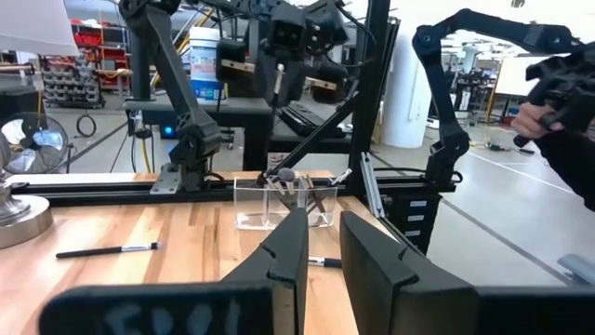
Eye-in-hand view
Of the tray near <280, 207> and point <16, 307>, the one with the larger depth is the tray near <280, 207>.
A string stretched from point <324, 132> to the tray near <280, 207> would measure 20.8 centimeters.
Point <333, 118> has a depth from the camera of 64.7 centimeters.
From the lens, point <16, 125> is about 257.1 centimeters away.
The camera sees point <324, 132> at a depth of 66.0 centimeters.
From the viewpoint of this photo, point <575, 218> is 273.0 centimeters away.
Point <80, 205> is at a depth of 57.6 centimeters.
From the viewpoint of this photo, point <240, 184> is 53.6 centimeters away.
